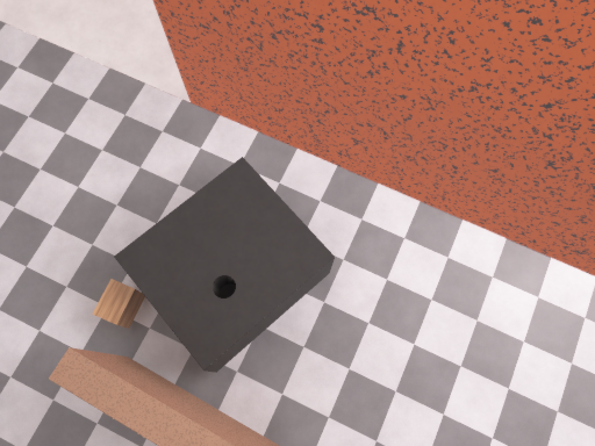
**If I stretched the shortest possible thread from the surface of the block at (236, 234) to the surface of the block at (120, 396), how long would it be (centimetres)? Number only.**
3.0

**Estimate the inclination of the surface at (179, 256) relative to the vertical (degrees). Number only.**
90

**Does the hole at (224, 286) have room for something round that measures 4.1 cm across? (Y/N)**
N

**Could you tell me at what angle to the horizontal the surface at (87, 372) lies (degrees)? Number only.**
0

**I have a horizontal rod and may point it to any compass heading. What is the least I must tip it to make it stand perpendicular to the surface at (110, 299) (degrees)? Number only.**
90

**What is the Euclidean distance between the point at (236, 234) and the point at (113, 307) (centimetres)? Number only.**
14.6

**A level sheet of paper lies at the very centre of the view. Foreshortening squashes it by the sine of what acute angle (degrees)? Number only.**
72

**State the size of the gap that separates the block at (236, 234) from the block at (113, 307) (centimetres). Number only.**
0.7

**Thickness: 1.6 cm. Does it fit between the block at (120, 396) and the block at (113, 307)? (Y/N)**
Y

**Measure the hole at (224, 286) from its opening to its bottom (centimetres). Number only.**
4.4

